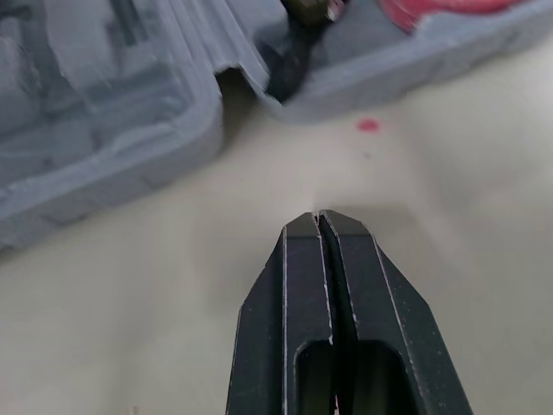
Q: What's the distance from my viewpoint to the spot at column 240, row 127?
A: Roughly 12.0cm.
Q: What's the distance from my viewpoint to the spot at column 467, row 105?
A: Roughly 11.5cm.
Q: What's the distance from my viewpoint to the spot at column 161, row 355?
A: Roughly 9.4cm.
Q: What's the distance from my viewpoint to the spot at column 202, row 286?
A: Roughly 10.0cm.
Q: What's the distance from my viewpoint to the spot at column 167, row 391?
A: Roughly 9.1cm.
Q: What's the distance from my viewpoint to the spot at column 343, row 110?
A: Roughly 11.2cm.
